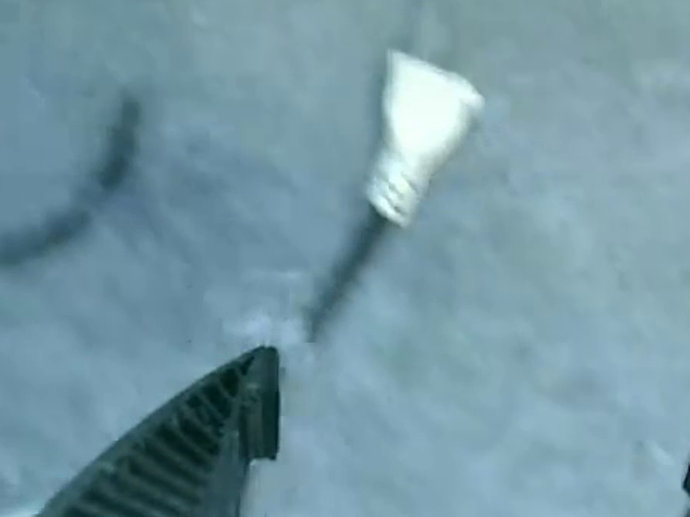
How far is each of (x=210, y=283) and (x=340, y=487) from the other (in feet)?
0.219

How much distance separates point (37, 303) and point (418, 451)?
0.117 meters

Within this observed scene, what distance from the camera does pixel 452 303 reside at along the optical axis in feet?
0.618

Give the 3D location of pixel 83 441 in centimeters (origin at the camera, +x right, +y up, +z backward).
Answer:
(-7.5, -5.3, -19.9)

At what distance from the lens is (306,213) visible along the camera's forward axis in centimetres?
19.3

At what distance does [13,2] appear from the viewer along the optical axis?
7.94 inches

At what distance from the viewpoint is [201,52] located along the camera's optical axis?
0.196 m

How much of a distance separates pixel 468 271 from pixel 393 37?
0.068 metres

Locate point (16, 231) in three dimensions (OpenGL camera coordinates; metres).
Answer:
(-0.096, 0.008, -0.201)

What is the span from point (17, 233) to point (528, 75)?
0.152m

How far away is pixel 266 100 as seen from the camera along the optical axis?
7.65 inches

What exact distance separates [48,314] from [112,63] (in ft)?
0.247

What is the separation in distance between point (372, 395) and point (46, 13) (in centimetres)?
14.6

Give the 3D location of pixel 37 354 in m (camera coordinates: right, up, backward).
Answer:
(-0.089, -0.028, -0.200)

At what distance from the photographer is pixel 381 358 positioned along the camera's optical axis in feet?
0.624

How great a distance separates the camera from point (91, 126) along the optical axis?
19.9 cm

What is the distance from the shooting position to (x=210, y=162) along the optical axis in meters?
0.196

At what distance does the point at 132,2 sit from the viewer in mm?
198
